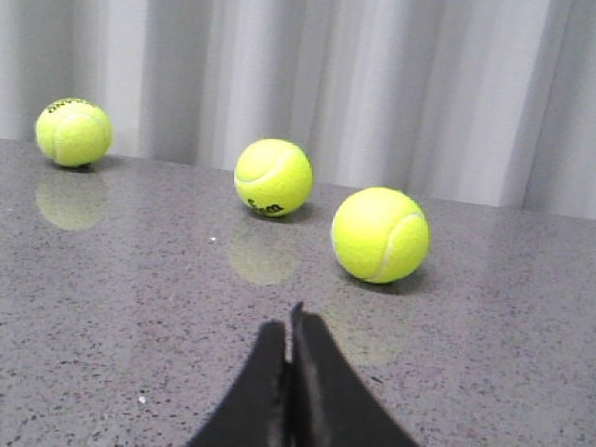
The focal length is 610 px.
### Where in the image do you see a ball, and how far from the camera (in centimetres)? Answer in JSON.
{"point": [380, 234], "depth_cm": 40.1}

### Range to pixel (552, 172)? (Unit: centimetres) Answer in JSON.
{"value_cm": 68.7}

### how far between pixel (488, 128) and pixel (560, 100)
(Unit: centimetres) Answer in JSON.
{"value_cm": 8.3}

